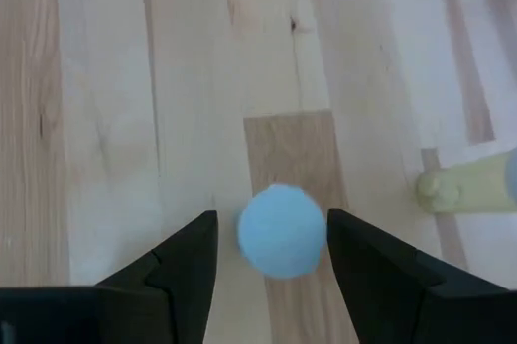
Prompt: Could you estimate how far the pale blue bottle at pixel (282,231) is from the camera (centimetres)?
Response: 9.4 centimetres

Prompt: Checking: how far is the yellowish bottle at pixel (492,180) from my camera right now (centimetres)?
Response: 11.7 centimetres

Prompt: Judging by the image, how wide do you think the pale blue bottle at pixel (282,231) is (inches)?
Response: 1.0 inches

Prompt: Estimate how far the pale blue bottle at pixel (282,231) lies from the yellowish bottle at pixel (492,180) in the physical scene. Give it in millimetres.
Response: 85 millimetres

